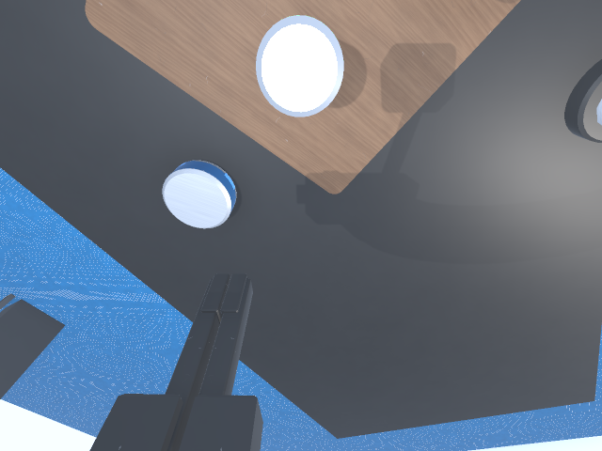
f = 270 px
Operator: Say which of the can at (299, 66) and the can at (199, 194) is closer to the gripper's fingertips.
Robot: the can at (299, 66)
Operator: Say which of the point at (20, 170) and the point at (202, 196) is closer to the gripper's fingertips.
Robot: the point at (202, 196)
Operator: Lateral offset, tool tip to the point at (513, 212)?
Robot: right by 312 mm
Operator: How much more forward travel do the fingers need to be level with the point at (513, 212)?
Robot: 221 mm
